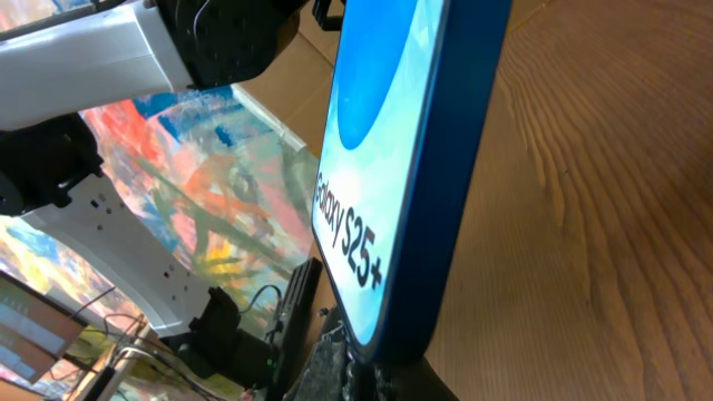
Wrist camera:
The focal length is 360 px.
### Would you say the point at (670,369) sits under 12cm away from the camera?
Nope

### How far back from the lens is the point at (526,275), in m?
Roughly 0.321m

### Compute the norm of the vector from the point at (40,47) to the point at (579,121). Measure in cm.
Roughly 48.0cm

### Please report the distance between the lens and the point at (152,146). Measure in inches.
Roughly 41.3in

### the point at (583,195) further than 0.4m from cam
Nope

